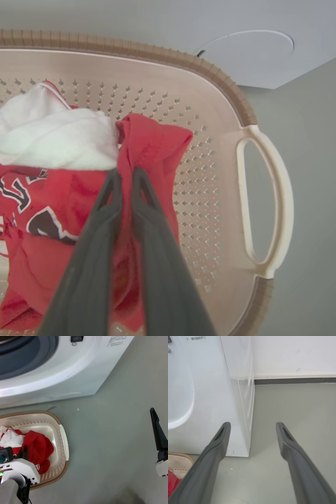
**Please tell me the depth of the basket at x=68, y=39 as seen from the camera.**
165 mm

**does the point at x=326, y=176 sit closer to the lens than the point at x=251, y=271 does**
no

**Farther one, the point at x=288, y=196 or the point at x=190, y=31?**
the point at x=190, y=31

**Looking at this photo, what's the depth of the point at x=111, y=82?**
211 mm

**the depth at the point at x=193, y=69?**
199 mm

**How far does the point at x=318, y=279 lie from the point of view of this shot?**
397 mm

